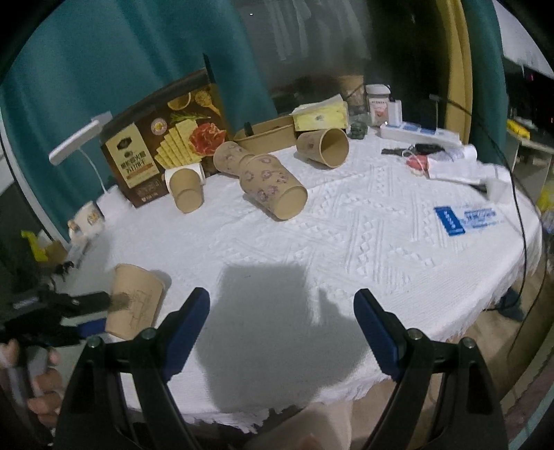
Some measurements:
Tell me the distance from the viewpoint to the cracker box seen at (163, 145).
Relative to the camera, the cracker box seen at (163, 145) sits at a depth of 41.8 cm.

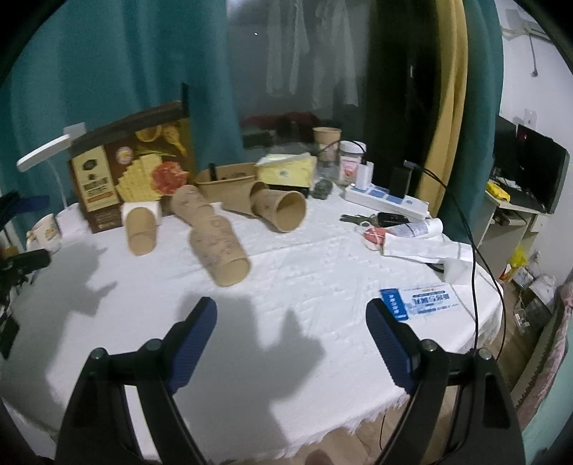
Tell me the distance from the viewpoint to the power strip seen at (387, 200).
Relative to the camera, the power strip seen at (387, 200) sits at a depth of 42.7 cm.

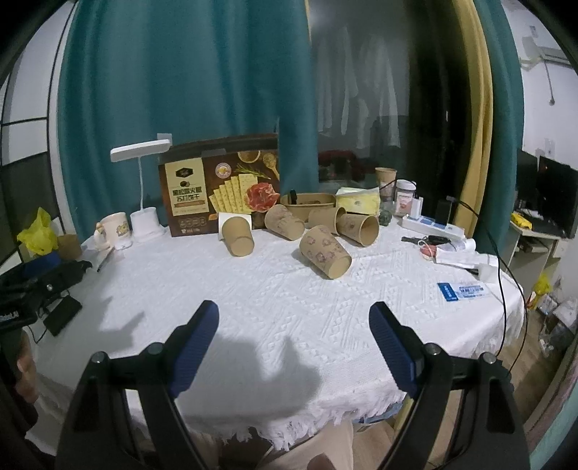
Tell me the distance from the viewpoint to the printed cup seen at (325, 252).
Relative to the camera, the printed cup seen at (325, 252) sits at a depth of 38.3 cm.

